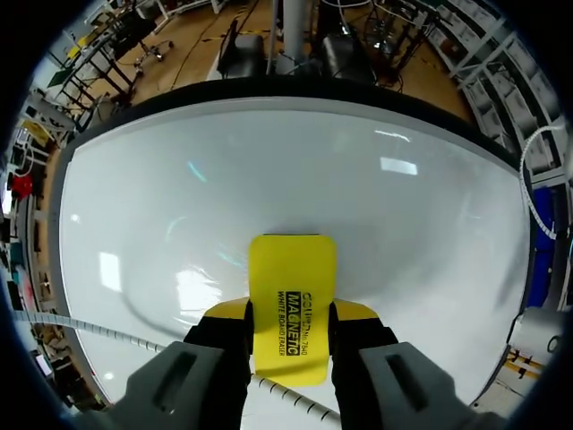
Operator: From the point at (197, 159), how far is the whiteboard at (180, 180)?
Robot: About 2.2cm.
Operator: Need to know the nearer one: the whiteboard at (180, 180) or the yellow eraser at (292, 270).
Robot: Looks like the yellow eraser.
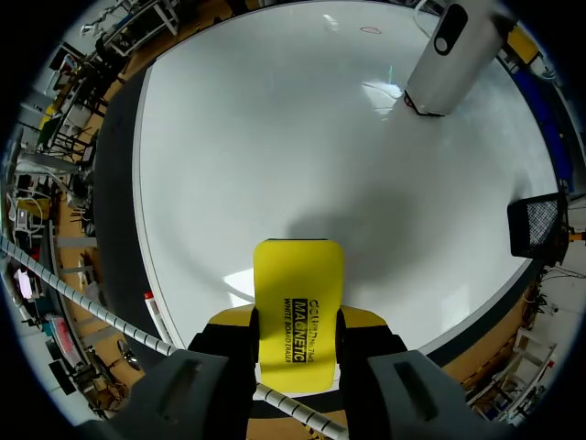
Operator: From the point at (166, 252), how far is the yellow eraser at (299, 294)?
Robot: About 16.2cm.
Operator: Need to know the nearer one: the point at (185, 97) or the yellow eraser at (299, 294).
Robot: Looks like the yellow eraser at (299, 294).
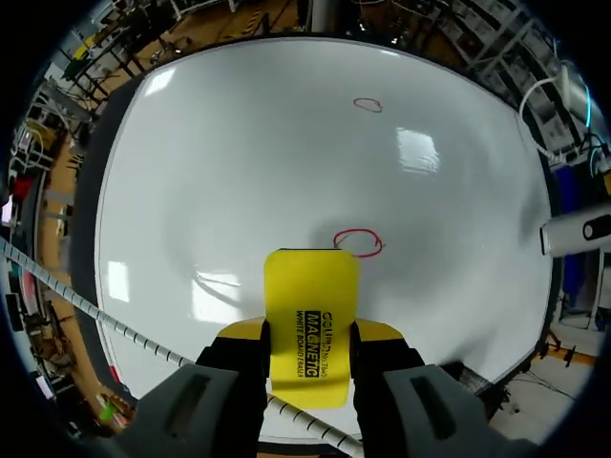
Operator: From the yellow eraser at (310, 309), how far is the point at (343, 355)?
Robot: About 3.1cm.
